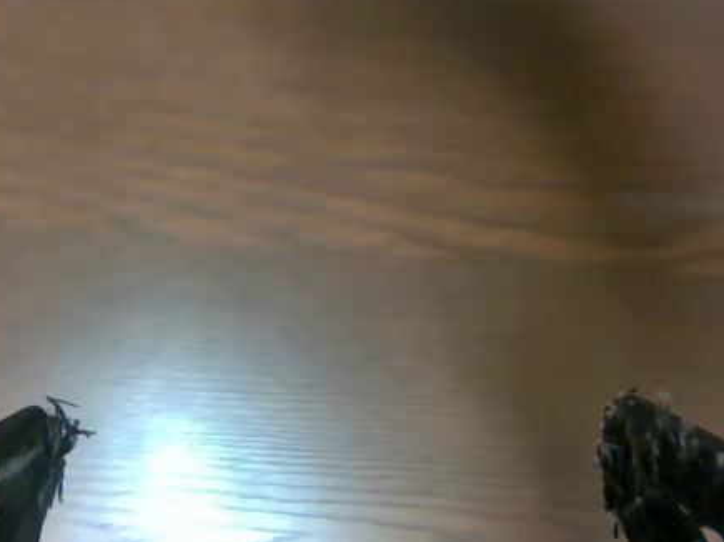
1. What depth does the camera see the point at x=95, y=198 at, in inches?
11.8 in
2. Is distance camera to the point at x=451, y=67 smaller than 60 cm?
Yes
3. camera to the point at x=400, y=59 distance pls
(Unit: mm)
323 mm
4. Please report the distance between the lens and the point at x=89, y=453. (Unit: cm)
31.1 cm
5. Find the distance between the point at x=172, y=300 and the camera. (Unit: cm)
31.2 cm
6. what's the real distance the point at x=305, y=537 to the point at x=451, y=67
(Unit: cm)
30.4 cm
